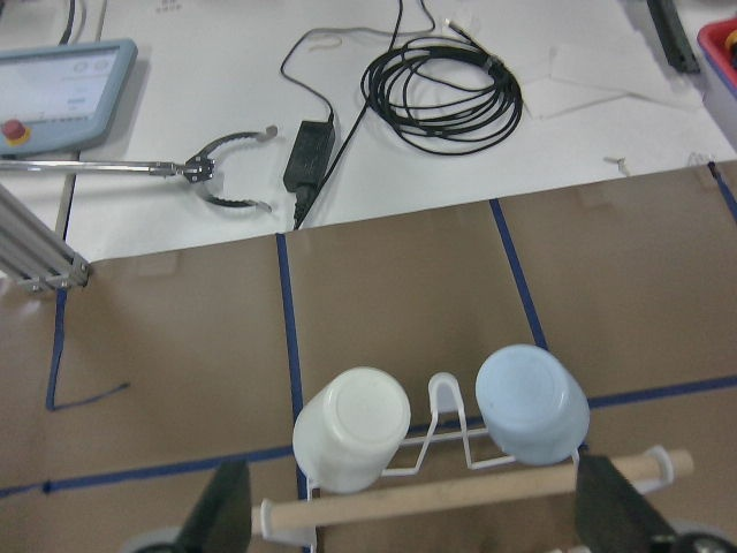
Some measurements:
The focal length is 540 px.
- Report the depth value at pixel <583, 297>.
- 50.5 cm
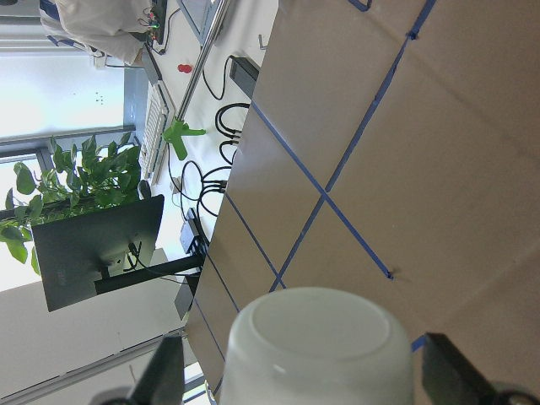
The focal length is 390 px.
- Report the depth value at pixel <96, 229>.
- 99.2 cm
